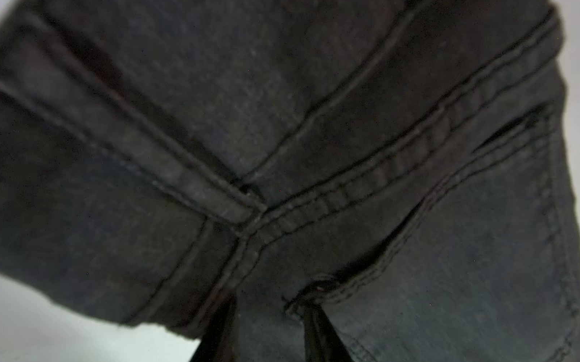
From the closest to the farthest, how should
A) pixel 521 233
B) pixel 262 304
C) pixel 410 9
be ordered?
pixel 410 9
pixel 262 304
pixel 521 233

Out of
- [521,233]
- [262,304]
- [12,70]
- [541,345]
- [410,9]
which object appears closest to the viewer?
[12,70]

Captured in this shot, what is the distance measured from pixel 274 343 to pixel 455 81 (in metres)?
0.116

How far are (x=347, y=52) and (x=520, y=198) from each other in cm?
9.8

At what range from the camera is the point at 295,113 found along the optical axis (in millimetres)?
72

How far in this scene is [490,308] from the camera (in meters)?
0.133

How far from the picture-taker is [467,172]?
4.09 inches

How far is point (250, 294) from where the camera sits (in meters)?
0.094

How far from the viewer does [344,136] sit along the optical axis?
0.265 ft

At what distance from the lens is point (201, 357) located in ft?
0.215

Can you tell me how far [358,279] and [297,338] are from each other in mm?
38

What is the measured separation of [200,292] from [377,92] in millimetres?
85

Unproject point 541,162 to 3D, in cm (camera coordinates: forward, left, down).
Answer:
(10.4, -9.7, -0.7)

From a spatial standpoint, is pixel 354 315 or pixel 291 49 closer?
pixel 291 49

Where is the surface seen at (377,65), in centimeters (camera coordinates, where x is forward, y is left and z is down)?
(7.4, -2.5, -3.2)

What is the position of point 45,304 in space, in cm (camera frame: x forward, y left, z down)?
(11.3, 12.5, 5.9)

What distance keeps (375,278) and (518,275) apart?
0.252 ft

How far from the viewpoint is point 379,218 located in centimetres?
9.3

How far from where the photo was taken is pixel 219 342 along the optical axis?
7.2 cm

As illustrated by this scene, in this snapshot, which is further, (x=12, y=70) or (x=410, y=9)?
(x=410, y=9)

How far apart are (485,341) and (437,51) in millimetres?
149

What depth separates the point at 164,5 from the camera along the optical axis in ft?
0.168

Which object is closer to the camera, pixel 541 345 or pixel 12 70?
pixel 12 70
